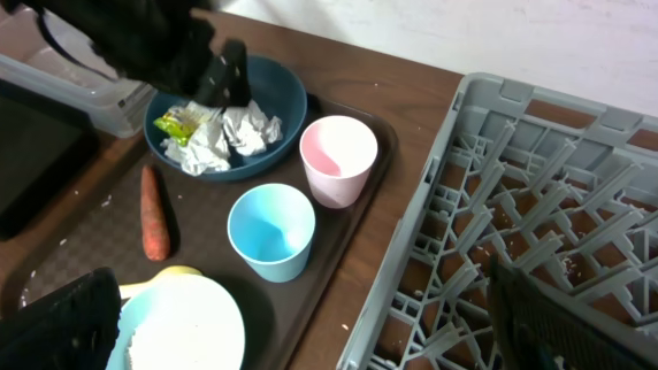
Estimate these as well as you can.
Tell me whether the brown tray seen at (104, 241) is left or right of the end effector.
In the photo, the brown tray is found to the left of the gripper.

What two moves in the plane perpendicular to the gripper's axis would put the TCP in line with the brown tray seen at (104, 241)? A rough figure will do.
Aligning the claw with the brown tray seen at (104, 241) in the gripper's own frame takes 8 inches left and 7 inches down.

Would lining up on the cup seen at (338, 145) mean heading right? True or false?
true

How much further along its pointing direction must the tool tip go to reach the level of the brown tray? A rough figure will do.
Ignoring sideways offset, the brown tray is ahead of the fingertips along the approach axis by 10 inches.

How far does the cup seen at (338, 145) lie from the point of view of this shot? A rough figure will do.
Looking through the camera, the cup seen at (338, 145) is about 16 inches away.

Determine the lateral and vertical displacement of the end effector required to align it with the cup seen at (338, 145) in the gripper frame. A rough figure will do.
To line the gripper up with the cup seen at (338, 145) in its own frame, it should move 2 inches right and 3 inches down.

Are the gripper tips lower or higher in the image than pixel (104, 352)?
The gripper tips are higher in the image.

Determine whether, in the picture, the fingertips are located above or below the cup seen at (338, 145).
The fingertips appear below the cup seen at (338, 145) in the picture.

